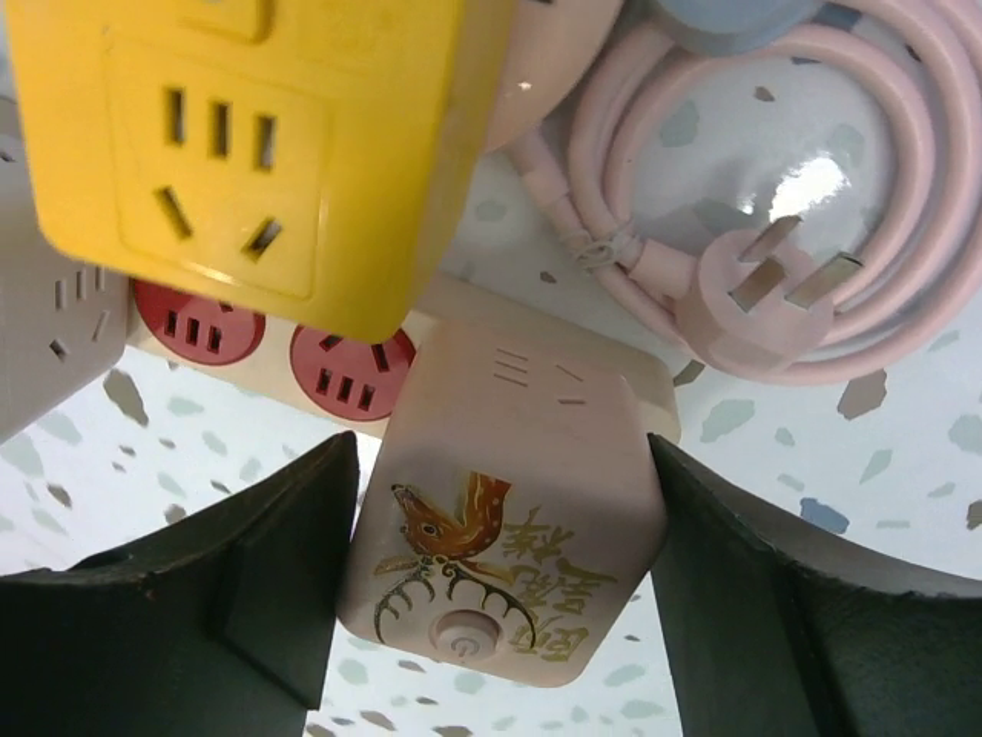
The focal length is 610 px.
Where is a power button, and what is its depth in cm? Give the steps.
Location: (465, 636)
Edges: (433, 637), (499, 637)
Apparent size = 499 - 433 = 66 px
True size ≈ 1.3 cm
Distance from the camera = focal length * true size / apparent size = 610 * 1.3 / 66 = 12.0 cm
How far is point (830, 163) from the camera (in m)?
0.15
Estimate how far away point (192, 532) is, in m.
0.09
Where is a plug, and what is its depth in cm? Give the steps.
Location: (755, 310)
Edges: (697, 262), (829, 330)
Apparent size = sqrt((829 - 697)^2 + (330 - 262)^2) = 148 px
True size ≈ 3.7 cm
Distance from the camera = focal length * true size / apparent size = 610 * 3.7 / 148 = 15.2 cm
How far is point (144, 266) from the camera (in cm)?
9.5
